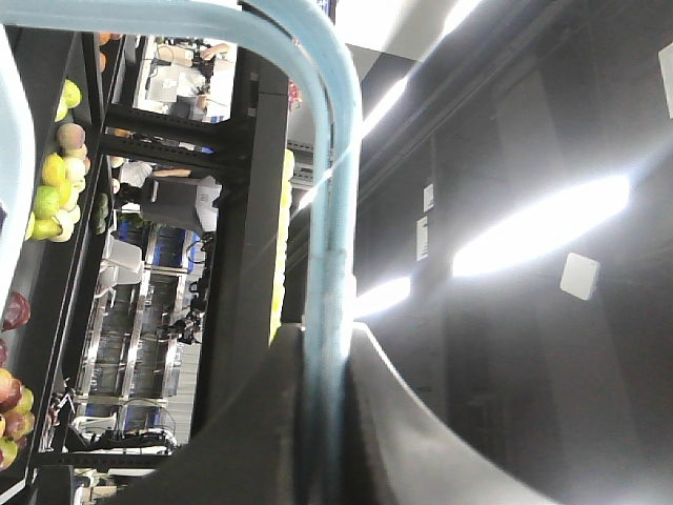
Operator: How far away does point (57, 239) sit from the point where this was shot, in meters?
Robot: 1.43 meters.
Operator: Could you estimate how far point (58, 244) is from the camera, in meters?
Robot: 1.64 meters.
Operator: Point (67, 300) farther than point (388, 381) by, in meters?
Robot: 1.62 meters.
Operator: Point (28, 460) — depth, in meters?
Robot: 1.52 meters.
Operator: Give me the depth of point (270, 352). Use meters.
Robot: 0.10 meters.
